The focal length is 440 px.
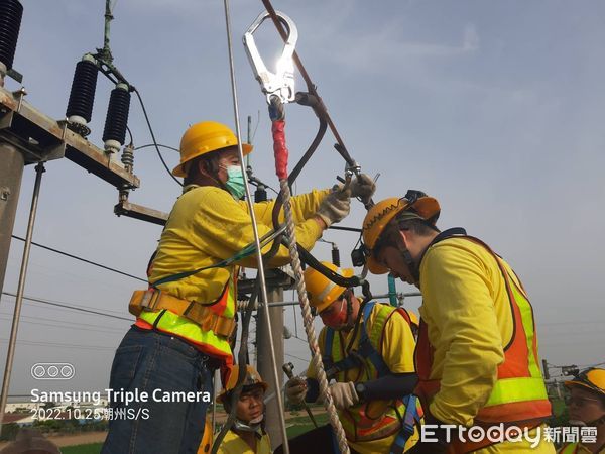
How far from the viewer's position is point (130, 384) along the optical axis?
78.7 inches

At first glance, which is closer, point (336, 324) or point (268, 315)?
point (268, 315)

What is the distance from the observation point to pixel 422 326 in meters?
2.41

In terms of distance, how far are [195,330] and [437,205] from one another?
1.60m

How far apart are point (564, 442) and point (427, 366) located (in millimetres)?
4109

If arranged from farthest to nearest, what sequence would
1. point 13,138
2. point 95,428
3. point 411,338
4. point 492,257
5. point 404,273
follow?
point 95,428 > point 13,138 > point 411,338 > point 404,273 > point 492,257

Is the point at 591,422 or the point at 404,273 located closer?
the point at 404,273

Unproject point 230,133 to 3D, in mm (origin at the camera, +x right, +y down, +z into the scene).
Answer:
(-511, -661, 3129)

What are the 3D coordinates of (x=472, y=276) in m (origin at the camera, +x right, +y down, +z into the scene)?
(0.73, 0.22, 1.90)

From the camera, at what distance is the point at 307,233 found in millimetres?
2344

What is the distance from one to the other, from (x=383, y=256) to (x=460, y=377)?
1071mm

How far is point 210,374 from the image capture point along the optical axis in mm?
2377

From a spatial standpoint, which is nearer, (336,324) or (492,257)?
(492,257)

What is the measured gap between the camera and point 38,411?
4262mm

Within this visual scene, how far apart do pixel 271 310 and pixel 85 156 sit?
5072 mm

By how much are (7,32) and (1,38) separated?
12 centimetres

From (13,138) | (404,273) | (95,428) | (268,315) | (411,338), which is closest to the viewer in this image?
(268,315)

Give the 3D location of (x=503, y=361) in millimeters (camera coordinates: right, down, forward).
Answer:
(815, 546, 1788)

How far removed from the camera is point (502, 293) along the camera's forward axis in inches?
79.2

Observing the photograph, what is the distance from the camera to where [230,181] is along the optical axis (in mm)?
2943

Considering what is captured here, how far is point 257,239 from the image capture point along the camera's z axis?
1.74 m

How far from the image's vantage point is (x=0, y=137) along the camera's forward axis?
469 centimetres

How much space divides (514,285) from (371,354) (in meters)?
1.96
